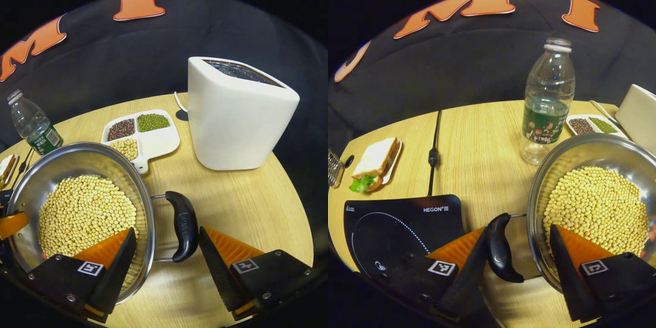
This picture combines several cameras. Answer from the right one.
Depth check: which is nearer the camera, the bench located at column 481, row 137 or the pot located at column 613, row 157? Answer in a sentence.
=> Between the bench located at column 481, row 137 and the pot located at column 613, row 157, the lens is nearest to the pot.
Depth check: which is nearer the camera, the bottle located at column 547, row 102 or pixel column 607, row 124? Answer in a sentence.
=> Between the bottle located at column 547, row 102 and pixel column 607, row 124, the lens is nearest to the bottle located at column 547, row 102.
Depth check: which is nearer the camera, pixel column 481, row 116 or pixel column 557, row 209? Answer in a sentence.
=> Between pixel column 481, row 116 and pixel column 557, row 209, the lens is nearest to pixel column 557, row 209.
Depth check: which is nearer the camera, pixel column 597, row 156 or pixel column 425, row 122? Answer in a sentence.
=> Between pixel column 597, row 156 and pixel column 425, row 122, the lens is nearest to pixel column 597, row 156.
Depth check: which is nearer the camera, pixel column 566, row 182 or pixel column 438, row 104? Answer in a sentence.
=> Between pixel column 566, row 182 and pixel column 438, row 104, the lens is nearest to pixel column 566, row 182.
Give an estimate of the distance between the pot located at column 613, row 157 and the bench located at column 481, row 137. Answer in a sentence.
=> In the real scene, the pot located at column 613, row 157 and the bench located at column 481, row 137 are separated by 26.5 cm, point to point.
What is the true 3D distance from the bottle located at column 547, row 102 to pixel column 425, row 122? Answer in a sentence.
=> The straight-line distance between the bottle located at column 547, row 102 and pixel column 425, row 122 is 33.7 cm.
